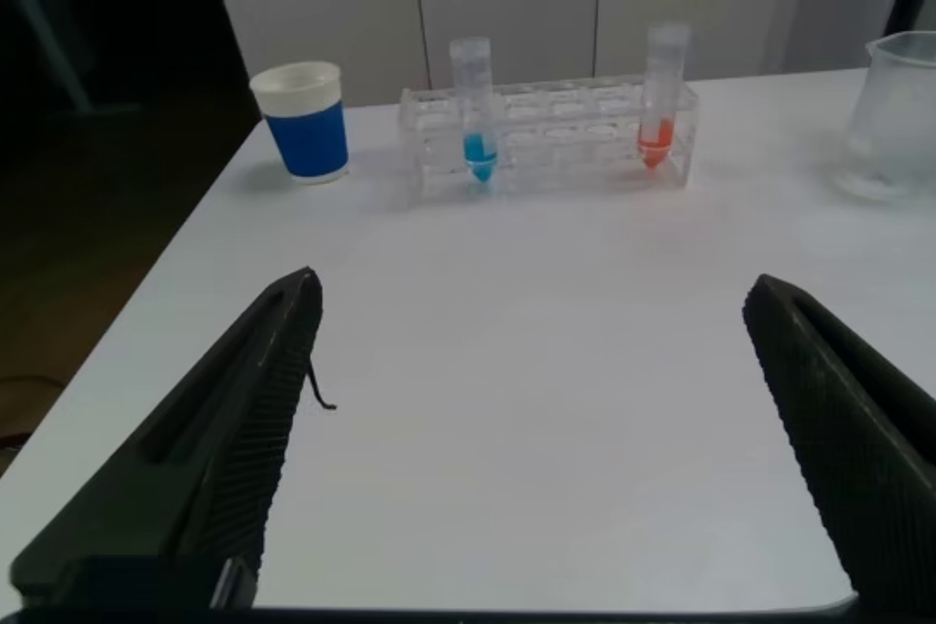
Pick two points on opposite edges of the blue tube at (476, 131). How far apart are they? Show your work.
True span ≈ 11.4 cm
Opposite edges: (468, 38), (482, 184)
Apparent span = √((482 - 468)² + (184 - 38)²) = 147 px
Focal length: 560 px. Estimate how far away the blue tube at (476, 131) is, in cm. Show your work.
Depth = focal length · true span / apparent span = 560 · 11.4 / 147 = 43.4 cm
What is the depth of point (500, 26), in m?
1.265
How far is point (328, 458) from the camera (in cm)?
29.4
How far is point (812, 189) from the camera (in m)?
0.456
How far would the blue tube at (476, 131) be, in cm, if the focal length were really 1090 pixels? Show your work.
Depth = focal length · true span / apparent span = 1090 · 11.4 / 147 = 84.5 cm
